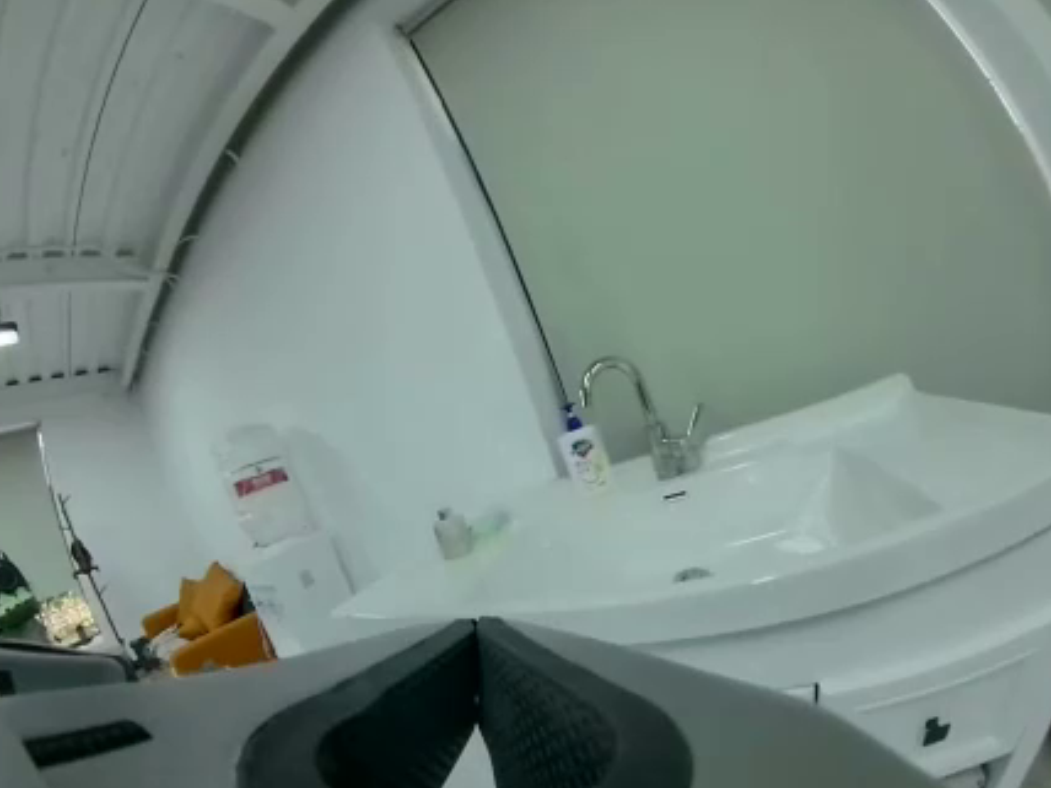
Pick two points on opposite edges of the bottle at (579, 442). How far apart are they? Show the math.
Real size ≈ 18.9 cm
Opposite edges: (567, 403), (595, 489)
Size in pixels = sqrt((595 - 567)^2 + (489 - 403)^2) = 90 px
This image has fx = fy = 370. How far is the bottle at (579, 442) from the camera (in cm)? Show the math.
Depth = focal length * real size / size in pixels = 370 * 18.9 / 90 = 77.7 cm
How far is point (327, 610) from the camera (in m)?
1.302
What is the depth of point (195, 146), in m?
1.340
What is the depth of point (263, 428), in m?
1.381
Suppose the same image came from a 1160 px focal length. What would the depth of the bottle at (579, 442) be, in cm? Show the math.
Depth = focal length * real size / size in pixels = 1160 * 18.9 / 90 = 243.6 cm
